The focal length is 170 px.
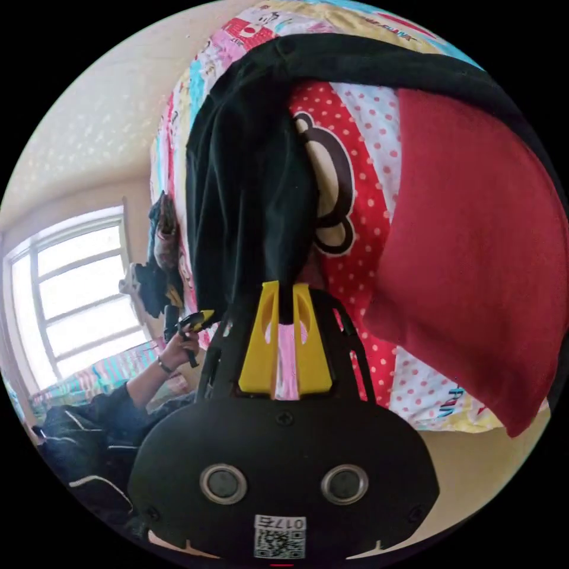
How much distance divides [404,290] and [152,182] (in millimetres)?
1709

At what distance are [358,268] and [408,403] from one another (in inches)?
8.02

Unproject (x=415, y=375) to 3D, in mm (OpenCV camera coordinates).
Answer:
(163, 105, 151)

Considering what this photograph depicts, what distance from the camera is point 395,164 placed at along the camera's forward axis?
0.12 m

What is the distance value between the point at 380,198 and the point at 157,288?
3.357 feet

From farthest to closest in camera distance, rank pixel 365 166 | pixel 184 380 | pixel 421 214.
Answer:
pixel 184 380 > pixel 365 166 > pixel 421 214

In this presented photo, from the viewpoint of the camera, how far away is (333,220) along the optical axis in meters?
0.19

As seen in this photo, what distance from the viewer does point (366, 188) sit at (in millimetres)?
146

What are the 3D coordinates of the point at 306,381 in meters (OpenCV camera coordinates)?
(0.009, 0.037, 0.062)

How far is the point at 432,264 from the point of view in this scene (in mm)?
97

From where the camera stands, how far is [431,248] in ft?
0.31

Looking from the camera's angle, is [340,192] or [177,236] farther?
[177,236]

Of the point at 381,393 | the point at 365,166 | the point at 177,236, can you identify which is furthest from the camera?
the point at 177,236

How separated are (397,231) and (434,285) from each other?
5.4 centimetres

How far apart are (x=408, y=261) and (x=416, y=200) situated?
2.03 inches

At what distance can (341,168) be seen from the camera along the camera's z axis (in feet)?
0.51

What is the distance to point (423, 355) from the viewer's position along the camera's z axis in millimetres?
114

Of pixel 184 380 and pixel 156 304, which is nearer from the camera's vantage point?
pixel 156 304

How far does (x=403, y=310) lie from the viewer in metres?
0.12

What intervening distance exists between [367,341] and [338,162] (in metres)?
0.22

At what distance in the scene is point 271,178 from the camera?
0.21 metres

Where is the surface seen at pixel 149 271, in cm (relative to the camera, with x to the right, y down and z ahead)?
(-77.2, -11.0, 76.1)
